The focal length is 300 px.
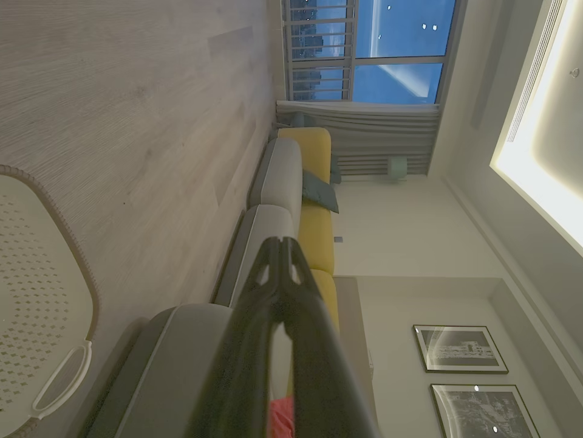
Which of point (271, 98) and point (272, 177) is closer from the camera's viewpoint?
point (272, 177)

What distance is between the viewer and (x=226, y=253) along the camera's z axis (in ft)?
5.64

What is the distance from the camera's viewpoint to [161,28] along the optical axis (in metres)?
0.94

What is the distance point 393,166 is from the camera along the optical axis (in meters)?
4.03

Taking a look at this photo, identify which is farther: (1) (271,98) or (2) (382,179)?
(2) (382,179)

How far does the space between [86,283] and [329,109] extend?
381.5cm

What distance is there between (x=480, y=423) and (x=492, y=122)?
126.62 inches

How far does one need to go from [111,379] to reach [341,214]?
3125 mm

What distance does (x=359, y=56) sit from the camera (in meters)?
3.98

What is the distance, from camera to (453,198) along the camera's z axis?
394.9cm

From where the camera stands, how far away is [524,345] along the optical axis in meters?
2.52

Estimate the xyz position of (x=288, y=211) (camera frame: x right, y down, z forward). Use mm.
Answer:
(-29, -55, 2088)

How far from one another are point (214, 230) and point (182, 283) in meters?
0.42

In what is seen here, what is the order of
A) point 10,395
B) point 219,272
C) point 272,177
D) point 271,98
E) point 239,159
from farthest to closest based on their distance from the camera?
point 271,98, point 272,177, point 239,159, point 219,272, point 10,395

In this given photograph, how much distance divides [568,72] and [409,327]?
2.87m

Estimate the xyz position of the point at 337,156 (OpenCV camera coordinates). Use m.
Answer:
(0.640, -0.894, 4.180)

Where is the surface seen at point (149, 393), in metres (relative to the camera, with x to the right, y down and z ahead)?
(-0.307, 0.378, 0.634)

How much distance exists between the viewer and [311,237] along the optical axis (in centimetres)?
270.3

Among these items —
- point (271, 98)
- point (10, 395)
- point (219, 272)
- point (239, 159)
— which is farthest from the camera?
point (271, 98)

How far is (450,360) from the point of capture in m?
2.51

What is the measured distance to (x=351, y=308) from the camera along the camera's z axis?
2548mm

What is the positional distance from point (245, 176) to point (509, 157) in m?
3.04

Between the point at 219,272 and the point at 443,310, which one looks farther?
the point at 443,310
